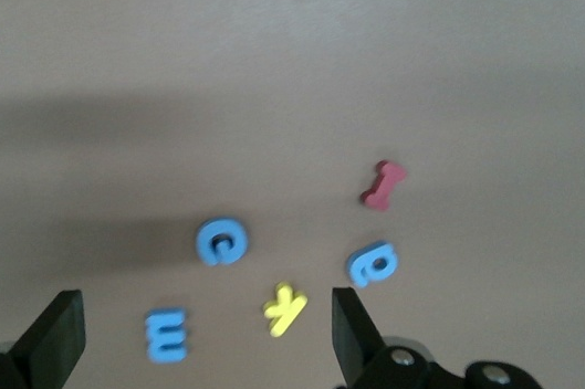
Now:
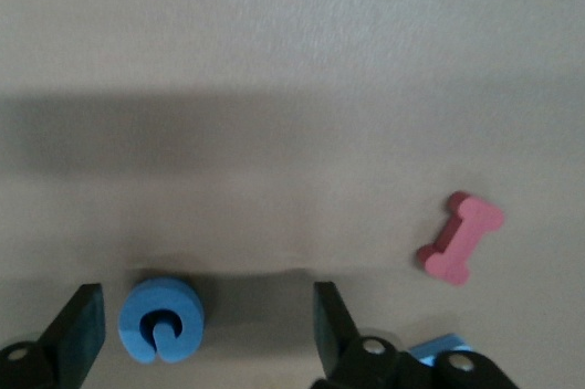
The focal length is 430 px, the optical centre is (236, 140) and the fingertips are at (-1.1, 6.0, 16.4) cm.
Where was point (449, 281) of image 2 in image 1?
[378, 209]
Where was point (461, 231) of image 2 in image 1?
[383, 181]
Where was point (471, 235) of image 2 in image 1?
[388, 183]
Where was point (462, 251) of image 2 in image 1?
[384, 192]
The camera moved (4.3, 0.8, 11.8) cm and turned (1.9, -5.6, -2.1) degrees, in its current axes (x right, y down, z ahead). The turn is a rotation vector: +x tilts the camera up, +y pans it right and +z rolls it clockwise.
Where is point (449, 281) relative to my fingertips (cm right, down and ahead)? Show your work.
Match in image 1: (378, 209)
Lens distortion: small
With the camera's turn undone = (378, 209) rotated by (-1.9, 5.6, 2.1) degrees = (424, 233)
Disparity in y = 233 − 281 = -48 px
Pixels from centre = 233 − 140 = 93 px
Depth = (focal length × move down − pixels from centre × move ahead) / disparity = (430 × 0.8 − 93 × 11.8) / (-48) = (344 − 1097.4) / (-48) = -753.4 / (-48) = 15.7 cm
Right of the camera = (x − centre x) × depth / focal length = (449 − 236) × 15.7 / 430 = 7.8 cm
Down from the camera = (y − centre y) × depth / focal length = (281 − 140) × 15.7 / 430 = 5.1 cm
Offset = (right, down, depth) − fingertips = (7.8, 5.1, 15.7) − (-1.1, 6.0, 16.4) = (8.9, -0.9, -0.7) cm
Between the fingers? no
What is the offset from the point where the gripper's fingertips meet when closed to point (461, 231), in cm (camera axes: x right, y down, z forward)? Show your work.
Match in image 1: (383, 181)
Lens distortion: small
With the camera's turn undone = (383, 181) rotated by (-1.9, 5.6, 2.1) degrees = (430, 204)
Disparity in x = 430 − 461 = -31 px
Pixels from centre = 430 − 236 = 194 px
Depth = (focal length × move right − pixels from centre × move ahead) / disparity = (430 × 4.3 − 194 × 11.8) / (-31) = (1849 − 2289.2) / (-31) = -440.2 / (-31) = 14.2 cm
Right of the camera = (x − centre x) × depth / focal length = (461 − 236) × 14.2 / 430 = 7.4 cm
Down from the camera = (y − centre y) × depth / focal length = (231 − 140) × 14.2 / 430 = 3.0 cm
Offset = (right, down, depth) − fingertips = (7.4, 3.0, 14.2) − (-1.1, 6.0, 16.4) = (8.5, -3.0, -2.2) cm
Between the fingers? no
